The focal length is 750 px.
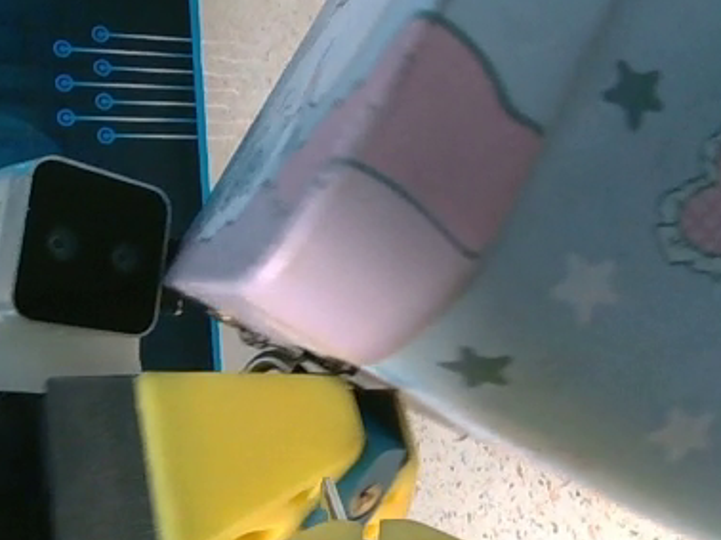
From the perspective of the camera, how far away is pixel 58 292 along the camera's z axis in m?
0.18

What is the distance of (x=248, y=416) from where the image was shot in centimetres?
13.0

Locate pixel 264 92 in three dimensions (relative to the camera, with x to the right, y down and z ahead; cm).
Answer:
(-7.2, -13.2, 56.0)

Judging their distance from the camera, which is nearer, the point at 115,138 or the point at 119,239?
the point at 119,239

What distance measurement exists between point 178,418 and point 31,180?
0.282ft

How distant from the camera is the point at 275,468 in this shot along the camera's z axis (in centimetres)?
12.6

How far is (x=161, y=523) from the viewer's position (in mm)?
124

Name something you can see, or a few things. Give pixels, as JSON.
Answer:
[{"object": "padlock", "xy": [269, 361]}, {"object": "tin", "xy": [666, 103]}]

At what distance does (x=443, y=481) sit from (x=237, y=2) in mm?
455

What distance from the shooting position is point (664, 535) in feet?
0.70

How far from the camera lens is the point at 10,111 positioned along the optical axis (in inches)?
29.83

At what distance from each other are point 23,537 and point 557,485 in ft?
0.57

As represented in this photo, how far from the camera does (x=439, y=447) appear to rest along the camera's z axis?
0.33 meters

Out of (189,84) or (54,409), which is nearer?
(54,409)

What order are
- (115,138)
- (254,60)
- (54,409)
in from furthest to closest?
(115,138), (254,60), (54,409)

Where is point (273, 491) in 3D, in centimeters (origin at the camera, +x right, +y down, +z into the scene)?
(-1.5, 3.7, 12.5)

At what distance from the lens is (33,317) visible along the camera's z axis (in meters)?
0.18

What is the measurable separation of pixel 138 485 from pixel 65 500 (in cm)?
2.6
